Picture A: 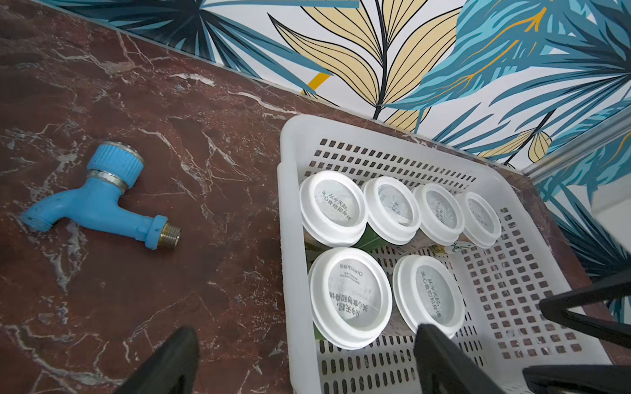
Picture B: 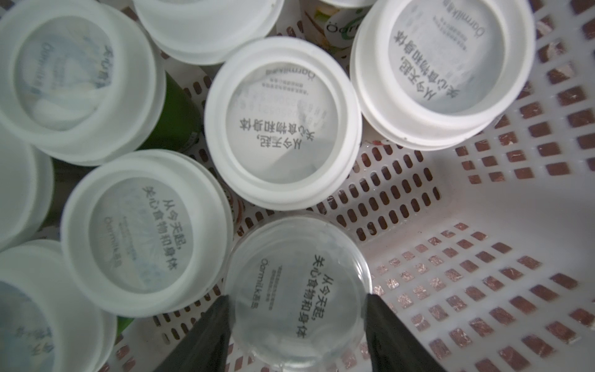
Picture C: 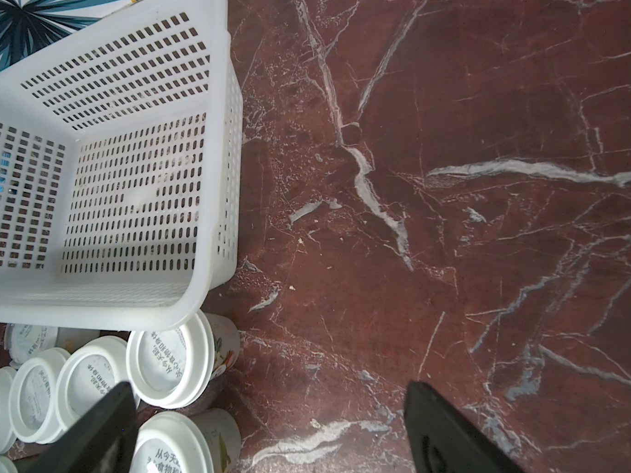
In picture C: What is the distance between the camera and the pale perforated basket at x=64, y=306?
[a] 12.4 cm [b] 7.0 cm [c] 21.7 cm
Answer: c
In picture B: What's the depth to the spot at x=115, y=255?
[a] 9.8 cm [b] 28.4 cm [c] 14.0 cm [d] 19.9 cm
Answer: a
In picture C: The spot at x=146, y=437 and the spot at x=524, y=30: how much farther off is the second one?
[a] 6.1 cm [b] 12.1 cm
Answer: a
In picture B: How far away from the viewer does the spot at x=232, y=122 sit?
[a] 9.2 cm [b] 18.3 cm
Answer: a
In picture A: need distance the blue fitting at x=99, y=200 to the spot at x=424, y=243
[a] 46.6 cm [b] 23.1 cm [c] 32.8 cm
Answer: c
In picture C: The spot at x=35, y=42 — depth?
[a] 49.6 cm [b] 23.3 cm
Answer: a
